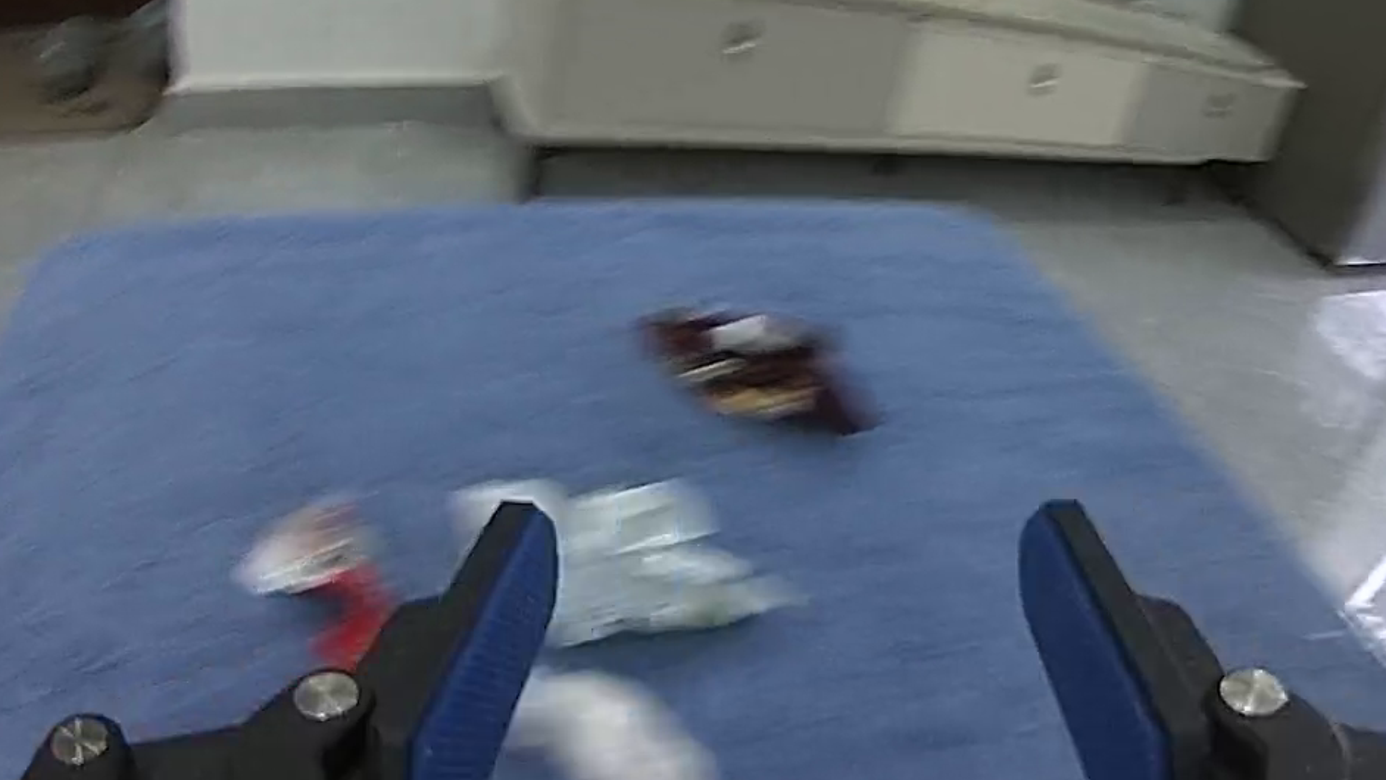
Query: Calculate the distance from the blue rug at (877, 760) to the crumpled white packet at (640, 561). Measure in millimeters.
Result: Estimated: 102 mm.
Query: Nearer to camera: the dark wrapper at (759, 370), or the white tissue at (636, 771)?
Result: Closer: the white tissue
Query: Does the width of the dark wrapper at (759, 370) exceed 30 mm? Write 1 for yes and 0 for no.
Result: 1
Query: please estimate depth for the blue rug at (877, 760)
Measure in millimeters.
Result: The blue rug at (877, 760) sits about 266 mm away.
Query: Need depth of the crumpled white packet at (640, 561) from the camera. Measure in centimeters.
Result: The crumpled white packet at (640, 561) sits about 27.4 cm away.
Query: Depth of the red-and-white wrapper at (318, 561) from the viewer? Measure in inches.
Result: The depth is 10.3 in.
